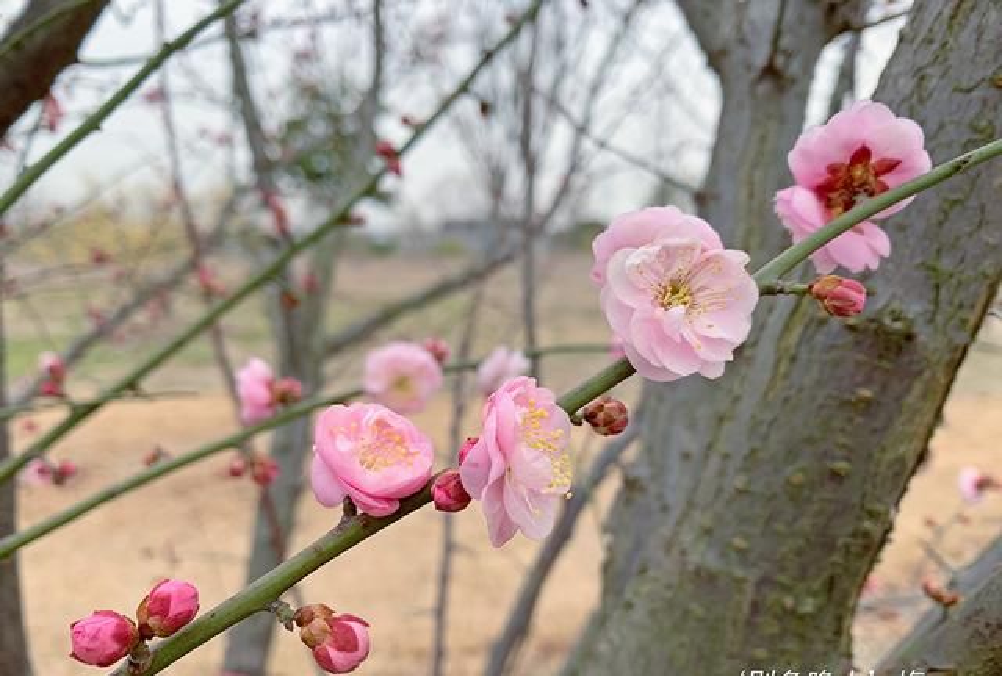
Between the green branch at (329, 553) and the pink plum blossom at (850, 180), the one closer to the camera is the green branch.
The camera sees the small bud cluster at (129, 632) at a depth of 19 centimeters.
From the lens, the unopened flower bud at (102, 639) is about 18 centimeters away.
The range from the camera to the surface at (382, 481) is 19 centimeters.
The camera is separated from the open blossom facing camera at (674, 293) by 20 centimeters.
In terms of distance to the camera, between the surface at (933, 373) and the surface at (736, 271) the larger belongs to the surface at (933, 373).
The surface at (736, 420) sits 29 centimeters from the camera.
